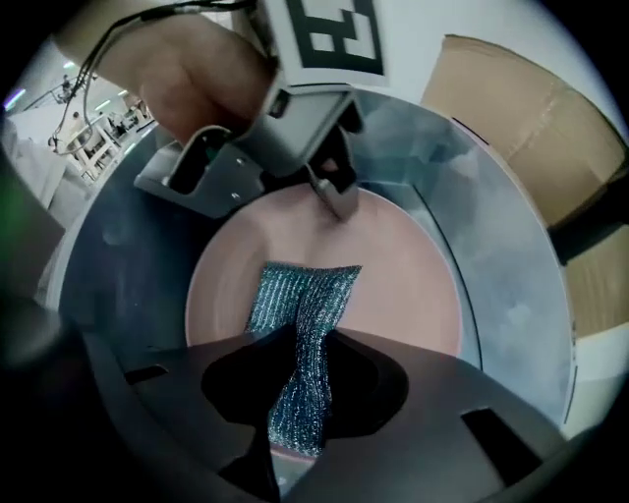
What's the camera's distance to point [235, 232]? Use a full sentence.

The camera sees point [235, 232] at a depth of 13.6 cm.

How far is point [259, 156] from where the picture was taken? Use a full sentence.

Looking through the camera, point [259, 156] is about 6.0 cm away.

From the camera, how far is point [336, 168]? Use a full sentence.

Seen from the camera, point [336, 168] lies at a depth of 9.8 cm.

